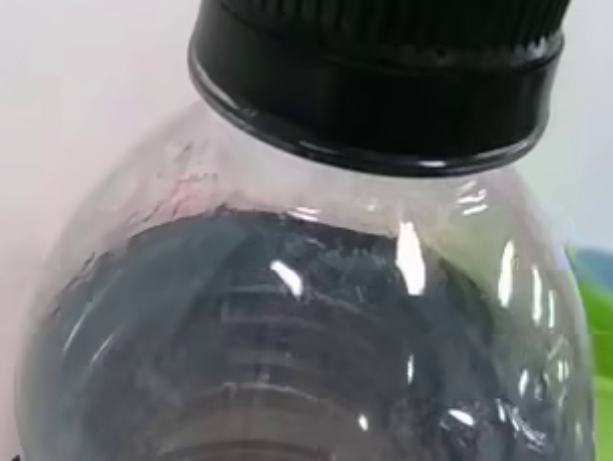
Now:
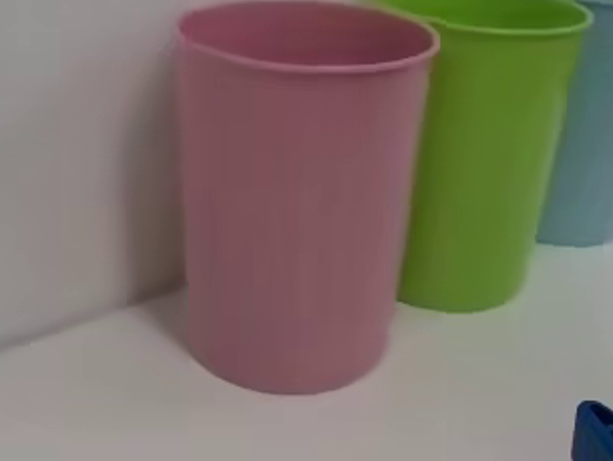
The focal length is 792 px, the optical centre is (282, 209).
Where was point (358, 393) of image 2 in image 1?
out of view
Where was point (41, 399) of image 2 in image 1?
out of view
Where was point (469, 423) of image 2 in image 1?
out of view
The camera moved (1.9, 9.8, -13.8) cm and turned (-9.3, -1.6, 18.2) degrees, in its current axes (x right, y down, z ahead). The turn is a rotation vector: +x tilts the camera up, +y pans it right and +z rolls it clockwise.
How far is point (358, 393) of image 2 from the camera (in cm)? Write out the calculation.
Same point in image 1: out of view, so can't triangulate
Depth ~ 52.0 cm
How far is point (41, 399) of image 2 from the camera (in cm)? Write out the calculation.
Same point in image 1: out of view, so can't triangulate
Depth ~ 50.3 cm
